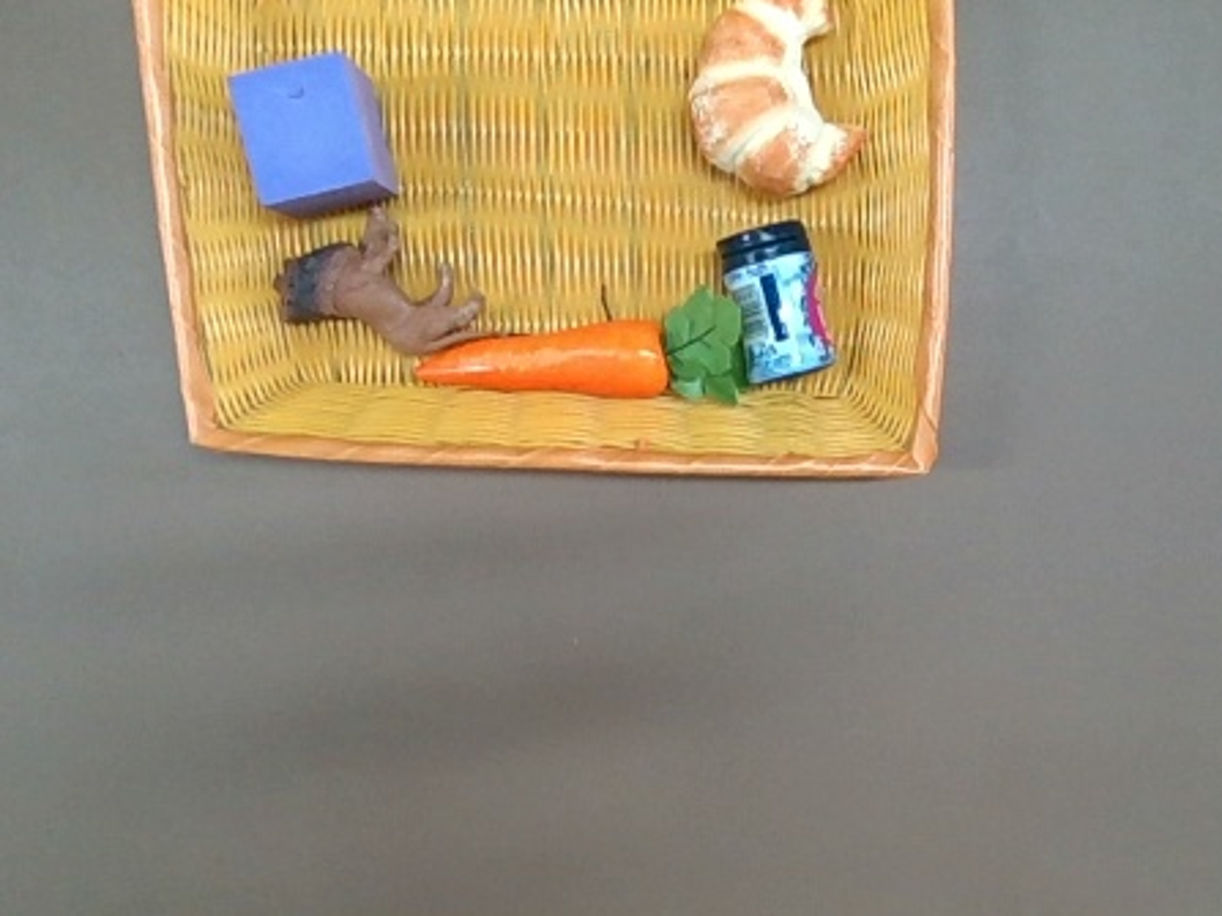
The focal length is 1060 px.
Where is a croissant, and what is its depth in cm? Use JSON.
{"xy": [764, 132], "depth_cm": 53.5}
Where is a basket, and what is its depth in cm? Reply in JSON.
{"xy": [526, 42], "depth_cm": 56.9}
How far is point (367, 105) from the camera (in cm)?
53.8
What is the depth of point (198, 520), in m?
0.62
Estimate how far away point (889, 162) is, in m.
0.55
